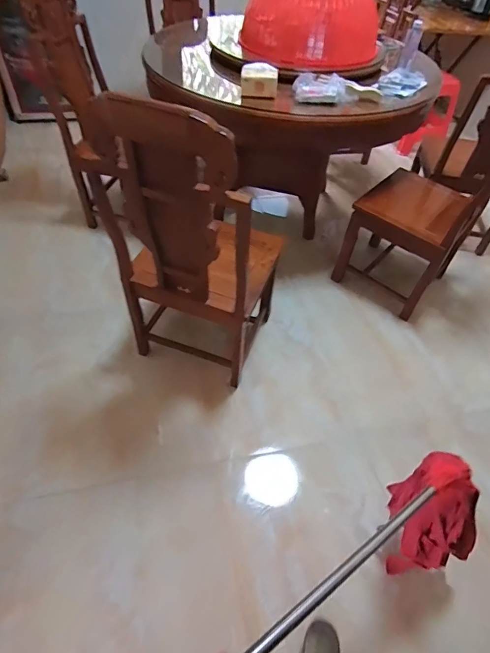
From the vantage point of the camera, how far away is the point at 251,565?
3.941 ft

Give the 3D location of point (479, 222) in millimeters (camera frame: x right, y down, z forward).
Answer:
(1260, -562, 2127)

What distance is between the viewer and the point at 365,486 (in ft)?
4.436

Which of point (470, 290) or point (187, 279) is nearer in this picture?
point (187, 279)

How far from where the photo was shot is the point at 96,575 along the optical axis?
1.166m

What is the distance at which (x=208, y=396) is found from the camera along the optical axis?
152.9 cm

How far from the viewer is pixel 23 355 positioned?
1.530 meters

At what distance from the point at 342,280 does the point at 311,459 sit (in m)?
0.965

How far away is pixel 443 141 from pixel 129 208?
1.767m

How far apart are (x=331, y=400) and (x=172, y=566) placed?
79.4cm

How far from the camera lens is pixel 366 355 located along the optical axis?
1.751 meters

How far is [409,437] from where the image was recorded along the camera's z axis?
1409mm

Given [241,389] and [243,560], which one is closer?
[243,560]

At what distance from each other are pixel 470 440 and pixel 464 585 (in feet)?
1.553

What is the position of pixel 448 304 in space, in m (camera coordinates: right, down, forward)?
(1.088, -0.119, 2.111)

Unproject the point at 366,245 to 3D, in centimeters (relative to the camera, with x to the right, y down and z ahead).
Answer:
(67.3, -44.9, 219.5)

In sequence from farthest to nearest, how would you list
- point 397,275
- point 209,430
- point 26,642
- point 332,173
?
point 332,173 → point 397,275 → point 209,430 → point 26,642

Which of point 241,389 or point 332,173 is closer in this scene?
point 241,389

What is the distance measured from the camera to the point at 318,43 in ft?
5.106

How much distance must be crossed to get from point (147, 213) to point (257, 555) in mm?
1069

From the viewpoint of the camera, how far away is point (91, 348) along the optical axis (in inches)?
63.81

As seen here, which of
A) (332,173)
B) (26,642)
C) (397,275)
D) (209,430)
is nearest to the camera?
(26,642)

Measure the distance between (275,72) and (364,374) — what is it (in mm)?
1194
